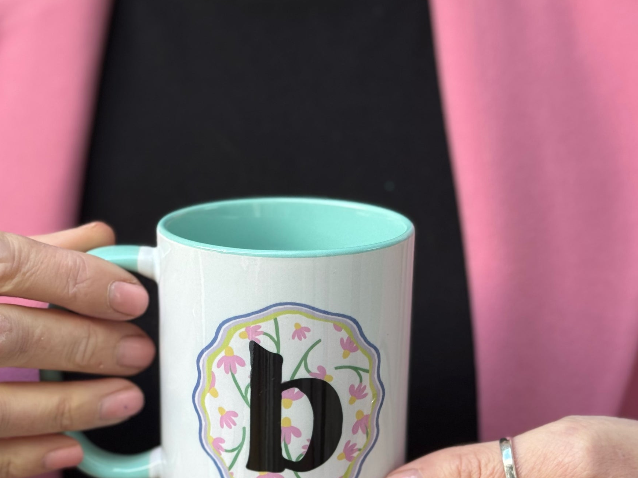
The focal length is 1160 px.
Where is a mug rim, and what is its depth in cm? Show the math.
Location: (286, 253)
Edge pixels: (156, 224), (412, 227)
Size in pixels = √((412 - 156)² + (227 - 224)²) = 256 px
True size ≈ 7.9 cm
Depth = focal length · true size / size in pixels = 1160 · 7.9 / 256 = 35.8 cm
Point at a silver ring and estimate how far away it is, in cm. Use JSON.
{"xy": [510, 469], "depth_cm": 36.1}
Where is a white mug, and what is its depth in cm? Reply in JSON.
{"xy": [252, 362], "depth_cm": 34.6}
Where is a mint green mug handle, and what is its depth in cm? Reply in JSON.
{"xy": [90, 451], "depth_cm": 39.7}
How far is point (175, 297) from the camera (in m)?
0.355
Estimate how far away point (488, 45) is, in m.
0.442
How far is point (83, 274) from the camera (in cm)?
35.5
